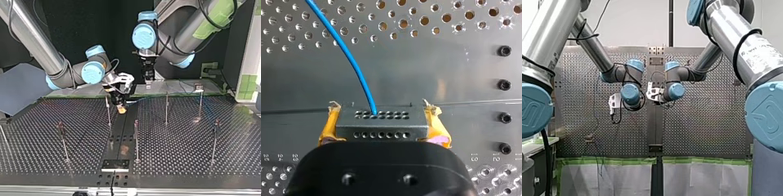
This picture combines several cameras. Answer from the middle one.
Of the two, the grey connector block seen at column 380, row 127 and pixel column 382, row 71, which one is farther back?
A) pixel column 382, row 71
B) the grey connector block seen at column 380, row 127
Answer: A
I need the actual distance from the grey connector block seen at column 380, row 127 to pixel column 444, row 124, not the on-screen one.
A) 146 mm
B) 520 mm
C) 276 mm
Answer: A
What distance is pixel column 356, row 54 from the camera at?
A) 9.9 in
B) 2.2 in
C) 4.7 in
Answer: A
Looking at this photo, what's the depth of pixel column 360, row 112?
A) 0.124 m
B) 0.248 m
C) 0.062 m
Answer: A
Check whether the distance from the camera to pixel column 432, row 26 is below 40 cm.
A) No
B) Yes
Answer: B
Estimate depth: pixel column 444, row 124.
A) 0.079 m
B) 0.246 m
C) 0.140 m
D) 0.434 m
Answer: B
